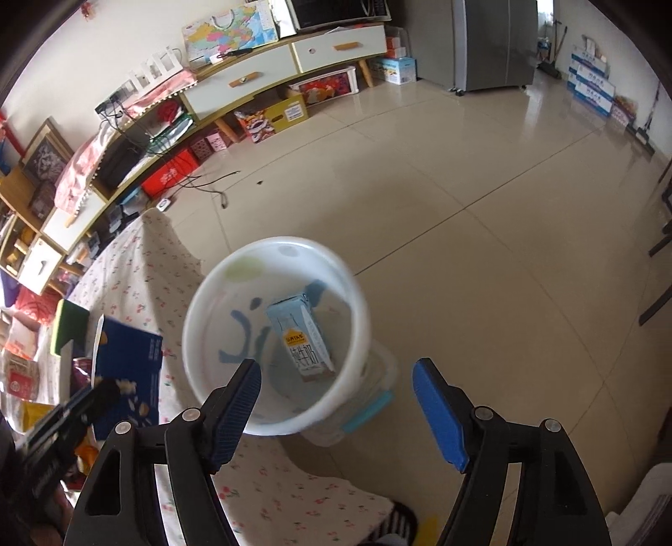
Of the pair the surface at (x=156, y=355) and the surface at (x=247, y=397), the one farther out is the surface at (x=156, y=355).
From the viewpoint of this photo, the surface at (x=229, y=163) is ninety-one centimetres away.
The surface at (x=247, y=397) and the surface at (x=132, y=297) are thirty centimetres apart.
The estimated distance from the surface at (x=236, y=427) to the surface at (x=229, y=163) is one hundred eleven centimetres.
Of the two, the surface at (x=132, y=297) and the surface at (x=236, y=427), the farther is the surface at (x=132, y=297).
